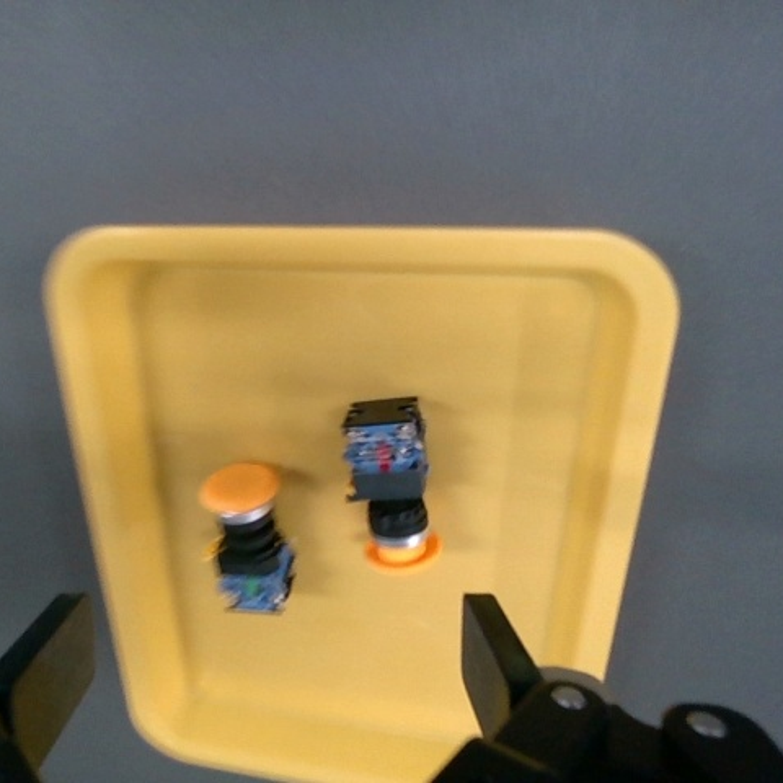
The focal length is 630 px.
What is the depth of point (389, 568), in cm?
30.9
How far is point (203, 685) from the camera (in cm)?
40.8
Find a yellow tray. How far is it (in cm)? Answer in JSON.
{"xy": [216, 346], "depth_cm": 31.1}
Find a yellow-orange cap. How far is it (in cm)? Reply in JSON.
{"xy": [242, 488], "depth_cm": 31.5}
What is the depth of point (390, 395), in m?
0.30
